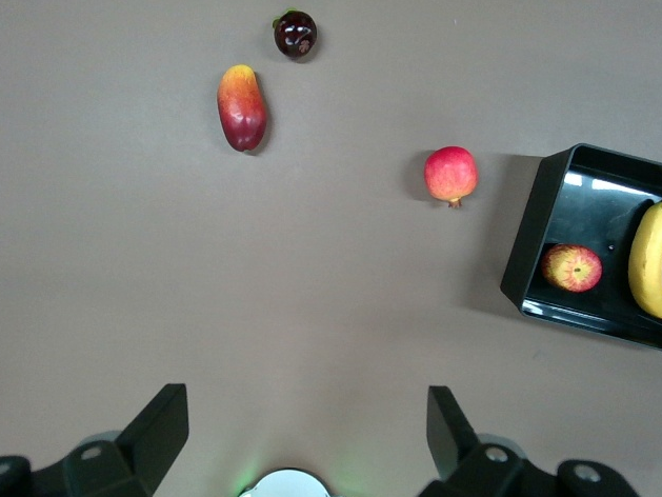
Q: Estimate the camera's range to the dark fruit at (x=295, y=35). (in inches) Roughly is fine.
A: 22 inches.
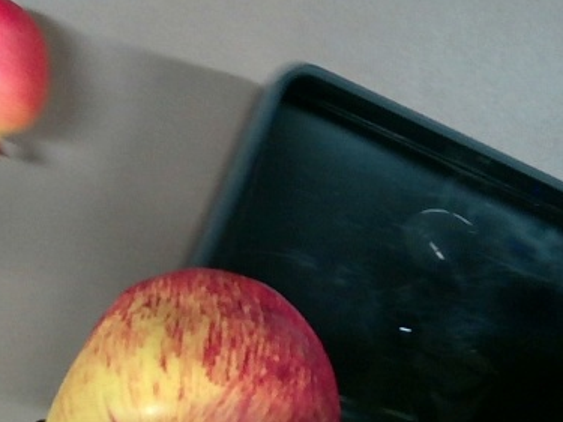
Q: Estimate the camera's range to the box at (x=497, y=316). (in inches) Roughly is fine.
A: 16 inches.
